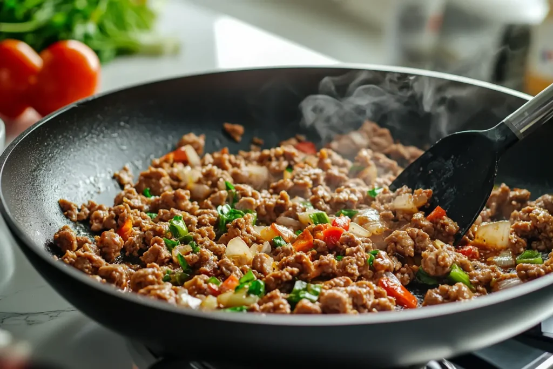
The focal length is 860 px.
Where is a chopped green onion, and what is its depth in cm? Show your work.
Position in the image: (304, 292)
Edges: (288, 295), (320, 289)
Size in pixels = sqrt((320 - 288)**2 + (295 - 289)**2) = 33 px
True size ~ 1.7 cm
Depth = focal length * true size / size in pixels = 860 * 1.7 / 33 = 44.3 cm
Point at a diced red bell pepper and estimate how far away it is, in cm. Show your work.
Position in the image: (398, 293)
Edges: (380, 279), (416, 306)
Size in pixels = sqrt((416 - 380)**2 + (306 - 279)**2) = 45 px
True size ~ 2.5 cm
Depth = focal length * true size / size in pixels = 860 * 2.5 / 45 = 47.8 cm
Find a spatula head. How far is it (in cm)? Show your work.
Position in the image: (455, 175)
Edges: (425, 209), (491, 141)
Size in pixels = sqrt((491 - 425)**2 + (209 - 141)**2) = 95 px
True size ~ 6.0 cm
Depth = focal length * true size / size in pixels = 860 * 6.0 / 95 = 54.3 cm
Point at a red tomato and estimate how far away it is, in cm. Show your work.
Position in the image: (65, 75)
Edges: (36, 109), (89, 47)
Size in pixels = sqrt((89 - 36)**2 + (109 - 47)**2) = 82 px
True size ~ 6.9 cm
Depth = focal length * true size / size in pixels = 860 * 6.9 / 82 = 72.4 cm
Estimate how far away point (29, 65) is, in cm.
73.0
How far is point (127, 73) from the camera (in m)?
0.825
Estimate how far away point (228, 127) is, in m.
0.647
